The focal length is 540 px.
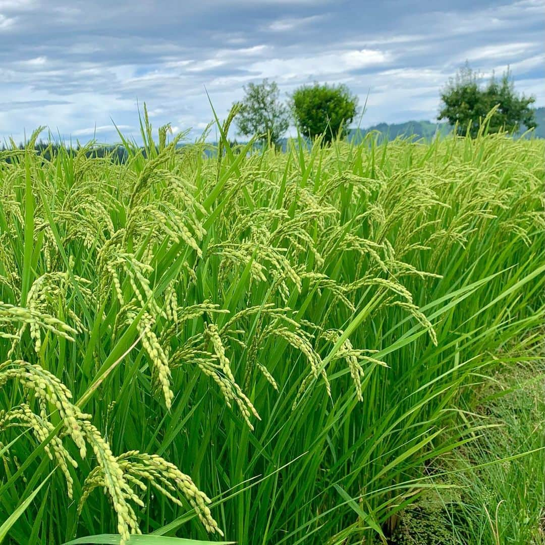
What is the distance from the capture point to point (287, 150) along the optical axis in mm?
3574

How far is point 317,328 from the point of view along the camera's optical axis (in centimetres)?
195

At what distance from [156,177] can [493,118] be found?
2060 inches

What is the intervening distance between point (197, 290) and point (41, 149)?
2429mm

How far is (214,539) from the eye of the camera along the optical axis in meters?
1.50

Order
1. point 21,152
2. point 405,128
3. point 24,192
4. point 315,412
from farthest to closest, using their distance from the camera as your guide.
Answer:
1. point 405,128
2. point 24,192
3. point 21,152
4. point 315,412

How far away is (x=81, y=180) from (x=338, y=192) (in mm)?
1300

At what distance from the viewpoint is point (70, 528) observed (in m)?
1.21

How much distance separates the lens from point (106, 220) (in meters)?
1.44

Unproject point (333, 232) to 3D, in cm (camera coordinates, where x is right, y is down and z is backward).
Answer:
(21, -14, -183)

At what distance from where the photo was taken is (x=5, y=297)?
5.98ft

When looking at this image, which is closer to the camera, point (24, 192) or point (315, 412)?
point (315, 412)

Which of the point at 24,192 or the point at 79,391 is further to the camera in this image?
the point at 24,192

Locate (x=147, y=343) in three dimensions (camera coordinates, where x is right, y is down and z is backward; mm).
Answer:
(-188, 107, -818)

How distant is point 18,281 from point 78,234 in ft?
0.73

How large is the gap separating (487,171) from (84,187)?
2.51m

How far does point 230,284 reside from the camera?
1.83 meters

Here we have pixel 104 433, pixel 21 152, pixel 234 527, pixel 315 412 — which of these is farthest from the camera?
pixel 21 152

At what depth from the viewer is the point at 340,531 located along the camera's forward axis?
195cm

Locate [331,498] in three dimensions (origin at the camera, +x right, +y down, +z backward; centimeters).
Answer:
(22, 82, -197)

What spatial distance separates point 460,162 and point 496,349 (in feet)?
5.51

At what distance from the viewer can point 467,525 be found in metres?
2.23

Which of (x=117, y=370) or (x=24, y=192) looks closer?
(x=117, y=370)
